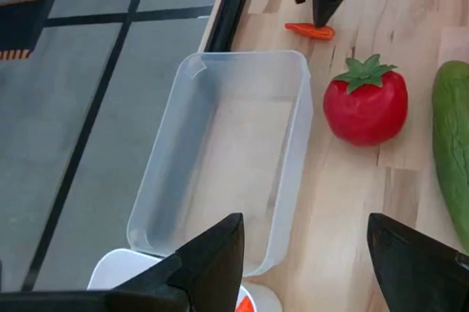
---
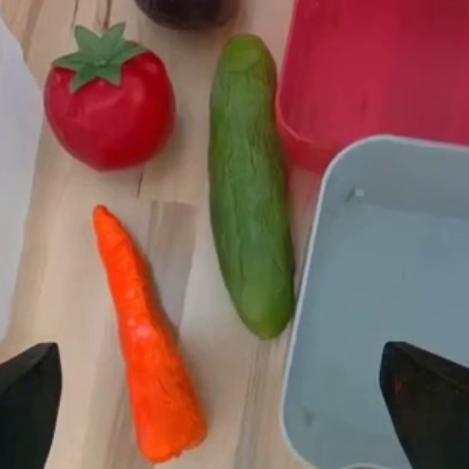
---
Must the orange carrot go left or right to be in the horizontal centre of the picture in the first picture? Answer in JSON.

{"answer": "left"}

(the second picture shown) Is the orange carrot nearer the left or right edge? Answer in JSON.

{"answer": "left"}

